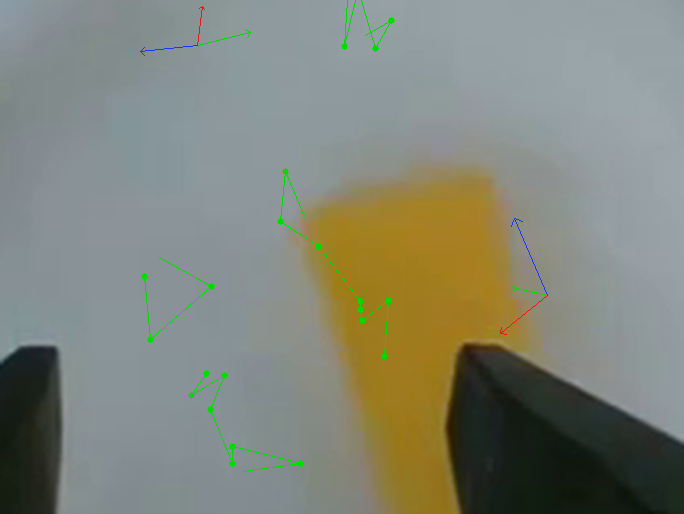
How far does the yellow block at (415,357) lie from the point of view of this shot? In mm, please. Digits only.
191
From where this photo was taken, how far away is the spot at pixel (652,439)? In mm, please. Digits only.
89
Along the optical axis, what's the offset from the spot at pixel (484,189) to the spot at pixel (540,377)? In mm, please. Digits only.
-84
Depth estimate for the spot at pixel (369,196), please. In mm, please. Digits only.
186
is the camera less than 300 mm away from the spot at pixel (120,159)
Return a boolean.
true
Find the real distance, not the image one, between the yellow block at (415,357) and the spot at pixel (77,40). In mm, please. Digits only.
81
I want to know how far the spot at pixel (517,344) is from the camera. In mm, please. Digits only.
191
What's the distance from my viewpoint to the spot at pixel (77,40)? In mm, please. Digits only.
181
